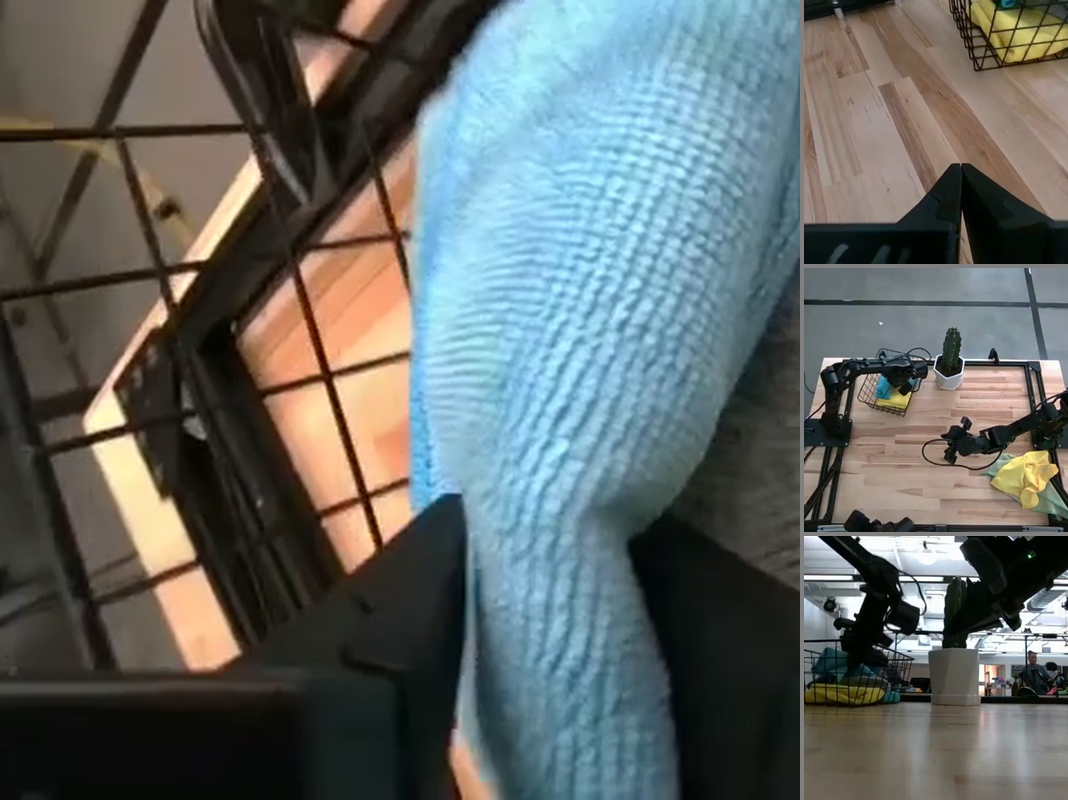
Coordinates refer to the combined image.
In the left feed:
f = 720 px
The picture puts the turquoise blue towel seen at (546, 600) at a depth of 0.077 m.
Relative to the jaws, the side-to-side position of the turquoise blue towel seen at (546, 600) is 0.004 m to the left.
